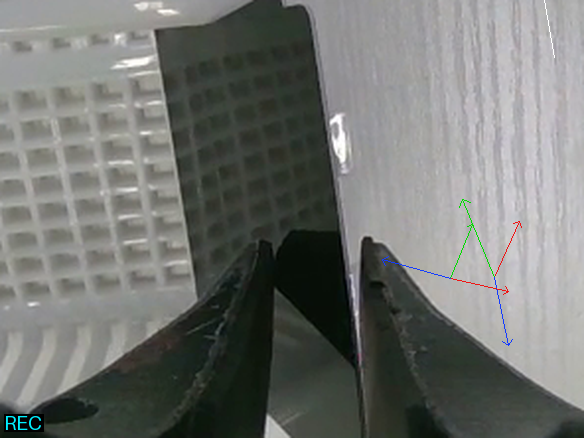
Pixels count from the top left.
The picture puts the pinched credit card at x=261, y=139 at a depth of 17 cm.
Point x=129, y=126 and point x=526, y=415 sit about 15 cm from each other.
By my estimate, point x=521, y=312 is 22 cm from the camera.
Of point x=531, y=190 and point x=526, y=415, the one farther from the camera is point x=531, y=190.
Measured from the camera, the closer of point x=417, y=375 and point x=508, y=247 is point x=417, y=375.
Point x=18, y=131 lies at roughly 20 cm from the camera.
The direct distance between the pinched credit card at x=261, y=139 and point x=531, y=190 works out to 8 cm.
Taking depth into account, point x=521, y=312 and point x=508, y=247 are 2 cm apart.
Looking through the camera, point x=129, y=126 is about 20 cm away.
